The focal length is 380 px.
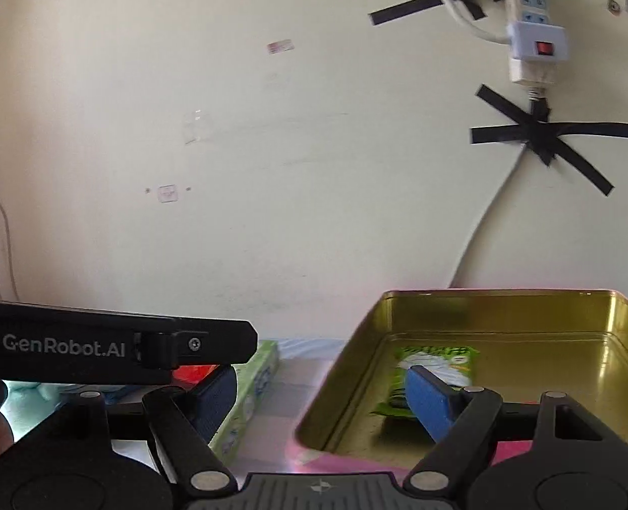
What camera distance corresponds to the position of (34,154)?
0.59m

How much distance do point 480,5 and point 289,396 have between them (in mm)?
496

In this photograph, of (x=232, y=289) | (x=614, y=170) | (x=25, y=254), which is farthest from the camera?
(x=25, y=254)

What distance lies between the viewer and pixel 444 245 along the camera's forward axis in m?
0.43

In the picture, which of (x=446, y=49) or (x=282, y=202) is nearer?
(x=446, y=49)

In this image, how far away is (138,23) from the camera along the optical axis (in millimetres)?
469

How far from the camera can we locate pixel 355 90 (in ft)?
1.37

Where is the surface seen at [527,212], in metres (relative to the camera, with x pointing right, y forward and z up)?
(0.252, 0.392, 0.054)

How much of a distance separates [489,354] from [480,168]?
21.3 cm

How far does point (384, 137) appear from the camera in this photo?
0.42 meters

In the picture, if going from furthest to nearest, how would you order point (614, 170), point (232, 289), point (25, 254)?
1. point (25, 254)
2. point (232, 289)
3. point (614, 170)

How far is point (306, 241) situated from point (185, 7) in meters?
0.40

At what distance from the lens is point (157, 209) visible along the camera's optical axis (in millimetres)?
532

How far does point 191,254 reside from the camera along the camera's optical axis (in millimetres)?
530

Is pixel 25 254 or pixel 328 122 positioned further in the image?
pixel 25 254

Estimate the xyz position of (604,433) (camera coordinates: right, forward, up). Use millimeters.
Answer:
(66, 58, -39)

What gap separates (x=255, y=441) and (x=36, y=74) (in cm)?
79.6

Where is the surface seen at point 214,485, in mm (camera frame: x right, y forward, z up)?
(-17, 53, -39)

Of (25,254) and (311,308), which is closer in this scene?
(311,308)

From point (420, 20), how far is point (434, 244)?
10.96 inches

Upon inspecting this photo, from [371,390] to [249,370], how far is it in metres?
0.12

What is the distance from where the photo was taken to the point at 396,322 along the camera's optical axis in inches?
17.76

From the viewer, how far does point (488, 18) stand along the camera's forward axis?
1.146 feet
